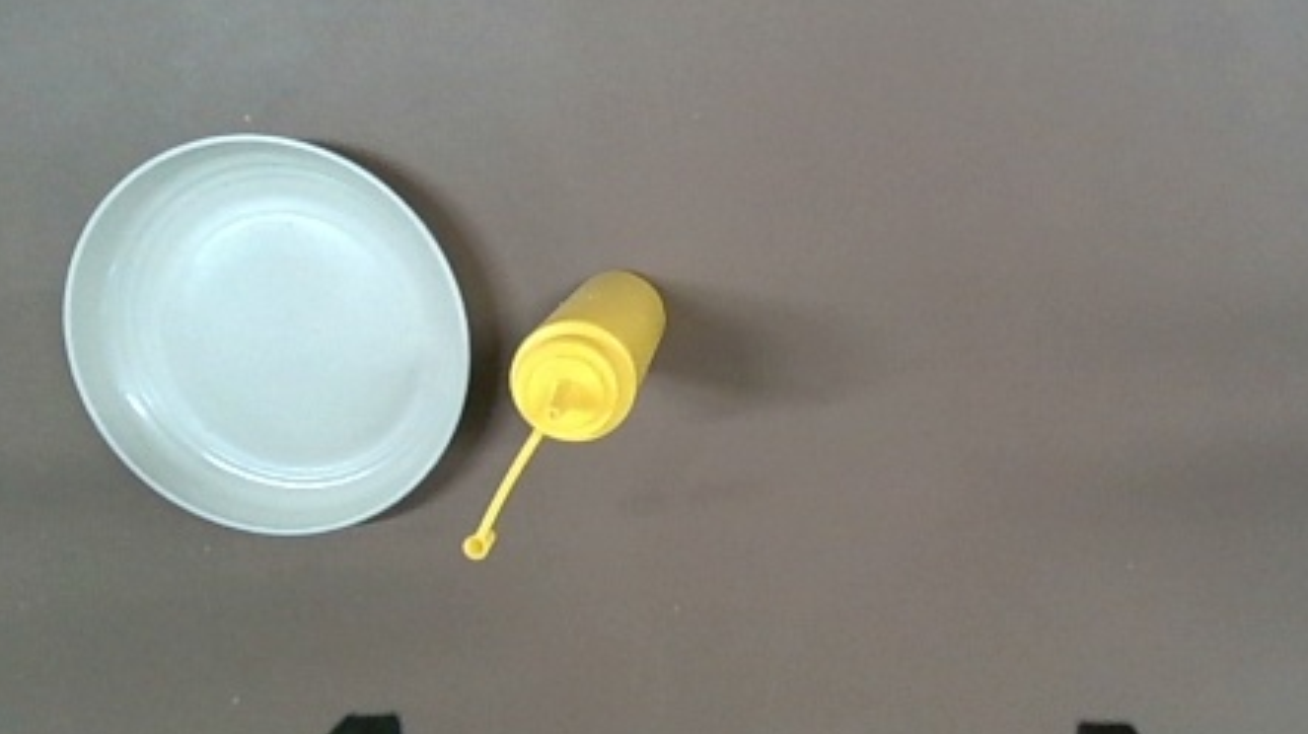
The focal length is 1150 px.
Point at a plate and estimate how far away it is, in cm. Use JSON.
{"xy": [264, 335], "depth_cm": 57.1}
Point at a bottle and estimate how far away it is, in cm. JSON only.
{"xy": [584, 365], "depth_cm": 42.2}
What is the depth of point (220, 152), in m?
0.537
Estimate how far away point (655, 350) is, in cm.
57.6
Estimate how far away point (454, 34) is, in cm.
54.6
